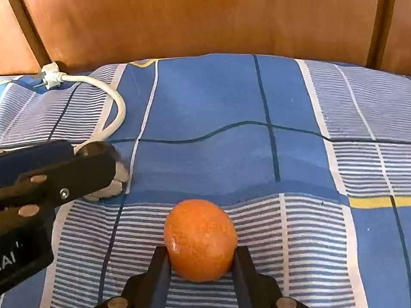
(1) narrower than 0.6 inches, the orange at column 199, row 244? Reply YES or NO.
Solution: NO.
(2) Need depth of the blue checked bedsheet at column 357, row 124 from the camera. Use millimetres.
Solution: 163 millimetres.
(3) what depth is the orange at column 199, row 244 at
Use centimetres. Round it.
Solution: 11 centimetres.
